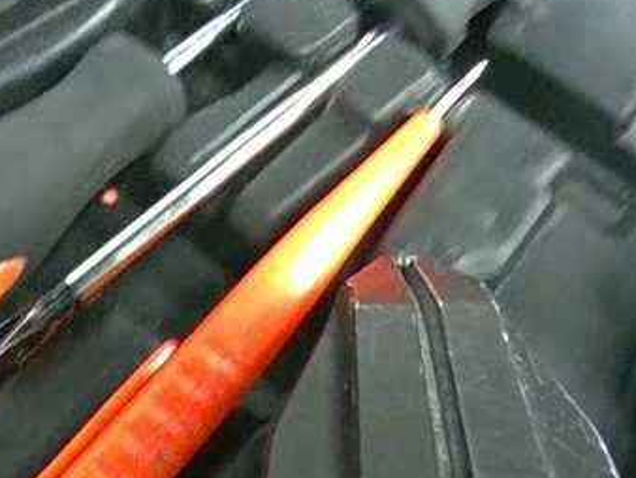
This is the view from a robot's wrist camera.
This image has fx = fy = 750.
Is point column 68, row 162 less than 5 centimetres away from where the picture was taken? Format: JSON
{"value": false}
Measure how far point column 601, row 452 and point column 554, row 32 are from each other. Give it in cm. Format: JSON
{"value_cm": 10.7}
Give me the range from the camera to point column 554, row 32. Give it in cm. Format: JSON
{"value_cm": 14.9}
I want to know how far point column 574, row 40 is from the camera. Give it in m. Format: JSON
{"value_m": 0.149}
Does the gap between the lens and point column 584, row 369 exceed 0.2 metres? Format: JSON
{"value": false}
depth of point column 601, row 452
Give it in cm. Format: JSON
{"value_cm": 6.4}
